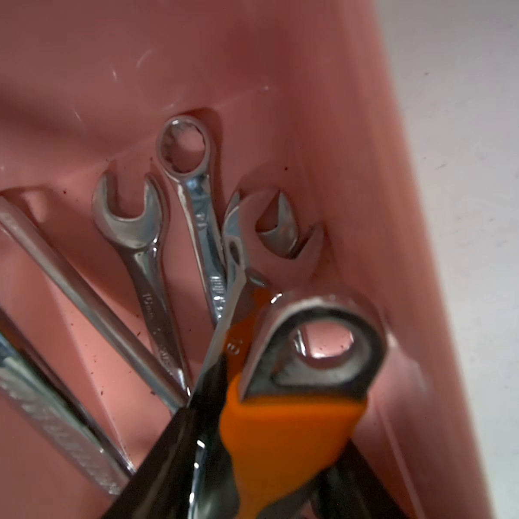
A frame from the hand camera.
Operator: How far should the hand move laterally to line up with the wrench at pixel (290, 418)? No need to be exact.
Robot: right 1 cm
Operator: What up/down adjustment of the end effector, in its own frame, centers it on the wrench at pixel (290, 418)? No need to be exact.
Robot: up 3 cm
